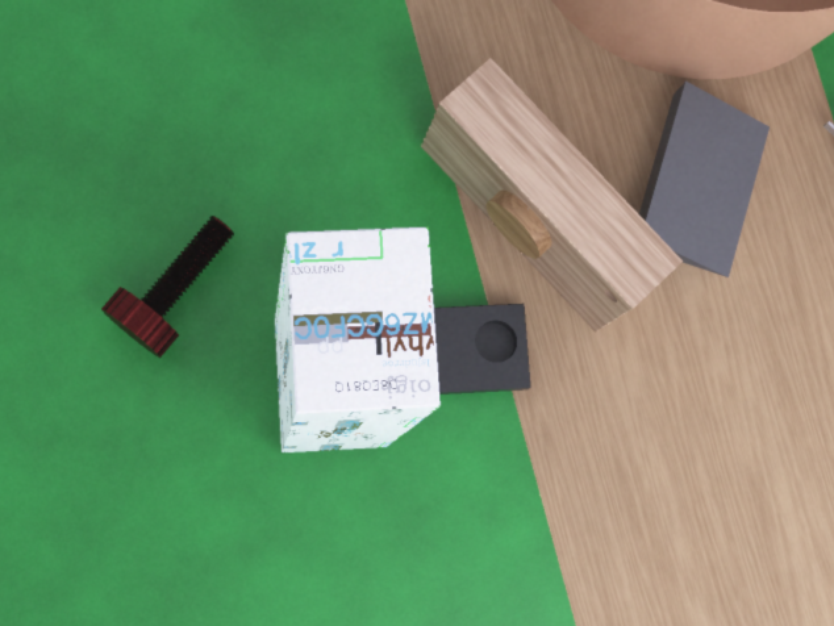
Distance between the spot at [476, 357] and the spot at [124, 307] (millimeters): 181
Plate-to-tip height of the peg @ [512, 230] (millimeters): 9
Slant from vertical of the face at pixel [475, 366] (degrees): 90
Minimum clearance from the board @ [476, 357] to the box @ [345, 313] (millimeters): 12
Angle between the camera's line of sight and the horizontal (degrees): 78
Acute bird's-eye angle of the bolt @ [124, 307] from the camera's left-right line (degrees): 52
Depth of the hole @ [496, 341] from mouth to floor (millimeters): 9
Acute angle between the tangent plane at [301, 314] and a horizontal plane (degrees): 0
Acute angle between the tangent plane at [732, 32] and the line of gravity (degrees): 2
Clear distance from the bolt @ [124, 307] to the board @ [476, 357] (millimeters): 94
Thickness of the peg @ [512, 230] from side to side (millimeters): 38
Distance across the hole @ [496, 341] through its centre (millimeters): 22
